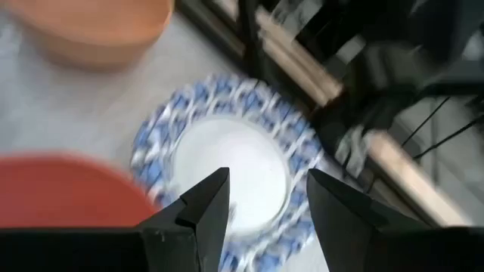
<question>left/right distance from the fingertips to the beige bowl @ 103,47
(A) right: 131 mm (B) left: 131 mm</question>
<answer>B</answer>
<question>What would it take, sideways and vertically, for the arm to point at the blue-patterned bowl @ 231,95?
(A) right: 27 mm; up: 1 mm (B) left: 27 mm; up: 1 mm</question>
<answer>B</answer>
<question>What is the distance between the camera and the blue-patterned bowl @ 231,95?
(A) 65 mm (B) 606 mm (C) 137 mm (D) 288 mm</question>
<answer>D</answer>
<question>In the wrist camera image, does the gripper need to move up or down to point straight at the beige bowl @ 103,47?
(A) up (B) down</question>
<answer>A</answer>
